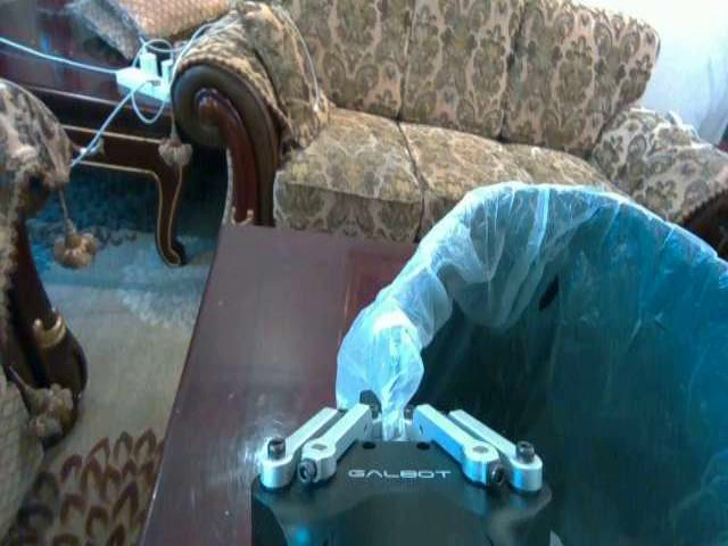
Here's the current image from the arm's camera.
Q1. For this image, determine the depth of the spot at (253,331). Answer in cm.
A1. 65.9 cm

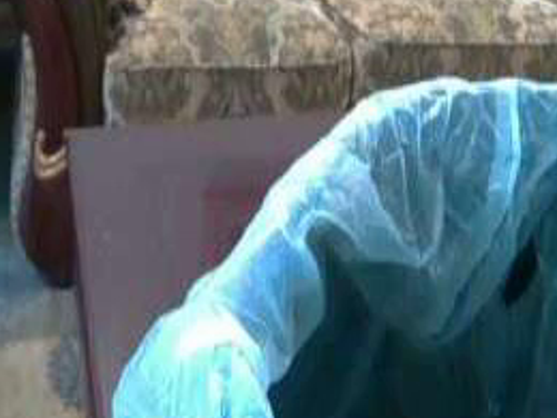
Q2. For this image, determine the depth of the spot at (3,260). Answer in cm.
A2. 155.0 cm

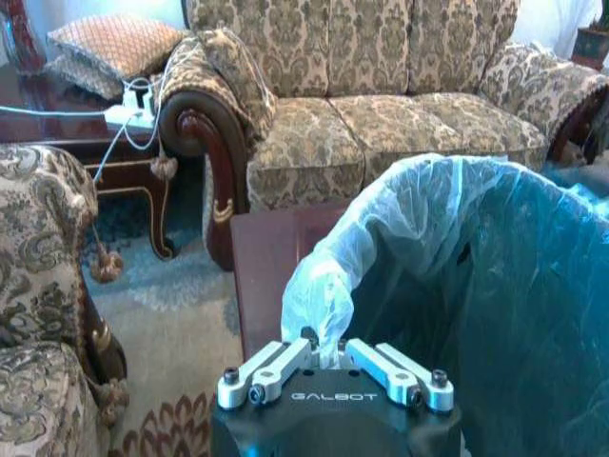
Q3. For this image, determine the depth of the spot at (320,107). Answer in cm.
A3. 165.7 cm

